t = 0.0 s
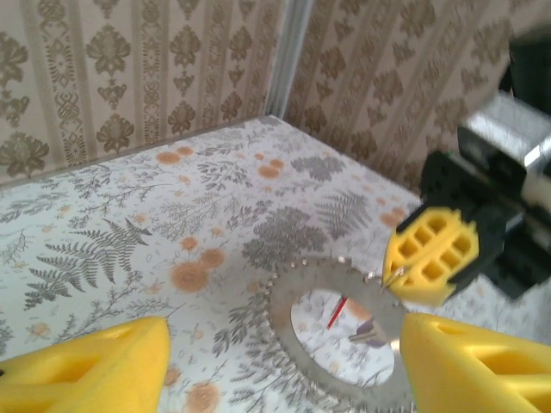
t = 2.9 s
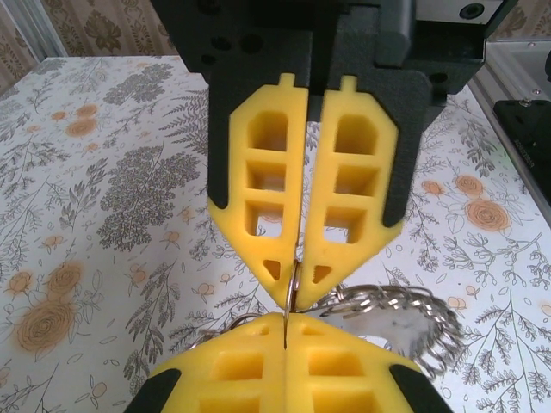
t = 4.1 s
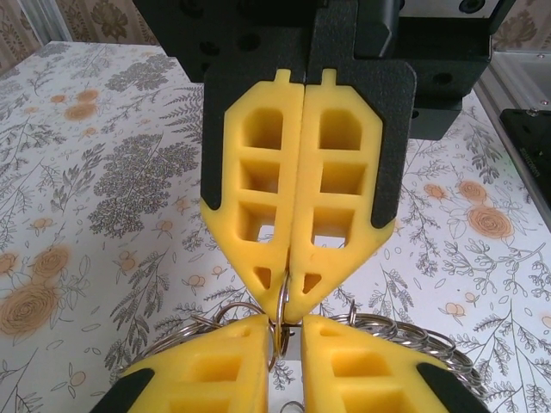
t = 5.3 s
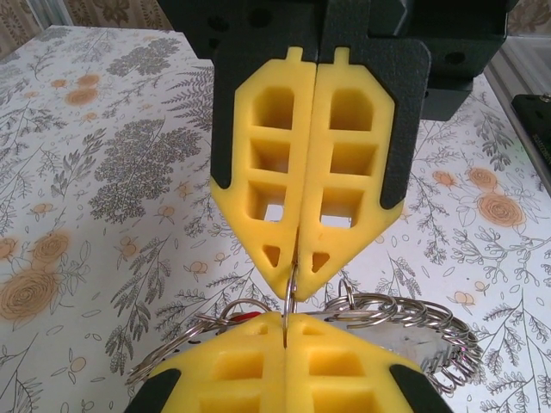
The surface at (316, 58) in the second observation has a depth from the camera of 0.10 m.
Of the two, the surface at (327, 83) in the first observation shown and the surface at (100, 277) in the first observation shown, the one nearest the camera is the surface at (100, 277) in the first observation shown.
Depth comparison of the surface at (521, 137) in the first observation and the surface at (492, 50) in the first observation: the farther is the surface at (492, 50) in the first observation.
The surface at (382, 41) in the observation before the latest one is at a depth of 0.08 m.
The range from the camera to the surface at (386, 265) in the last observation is 0.27 m.
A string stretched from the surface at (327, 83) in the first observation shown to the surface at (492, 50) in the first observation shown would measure 0.33 m.
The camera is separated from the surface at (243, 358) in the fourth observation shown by 0.07 m.
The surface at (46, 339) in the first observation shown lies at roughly 0.31 m from the camera.
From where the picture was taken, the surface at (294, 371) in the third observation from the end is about 0.06 m away.
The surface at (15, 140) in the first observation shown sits 0.46 m from the camera.
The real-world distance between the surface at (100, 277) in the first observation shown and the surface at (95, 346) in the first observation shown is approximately 0.35 m.
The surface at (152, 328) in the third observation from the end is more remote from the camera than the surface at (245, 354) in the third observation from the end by 0.19 m.
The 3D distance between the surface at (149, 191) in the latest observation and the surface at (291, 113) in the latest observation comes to 0.26 m.
